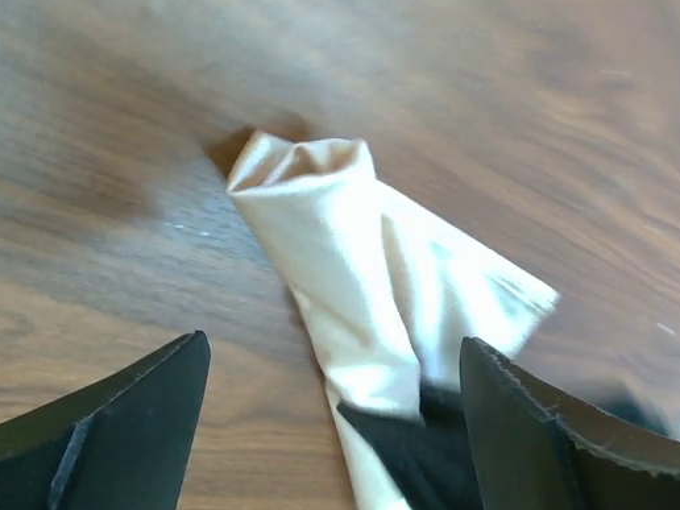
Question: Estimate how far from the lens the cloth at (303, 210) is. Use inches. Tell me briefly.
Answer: Depth: 7 in.

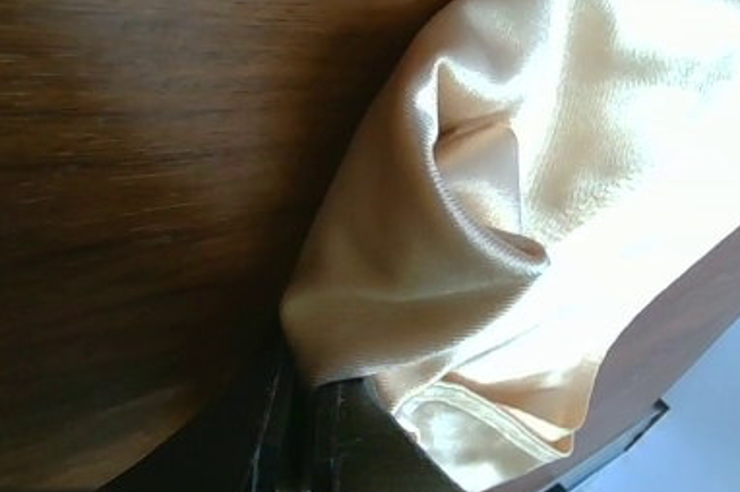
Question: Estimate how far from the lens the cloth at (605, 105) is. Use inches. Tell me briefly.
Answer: Depth: 6 in.

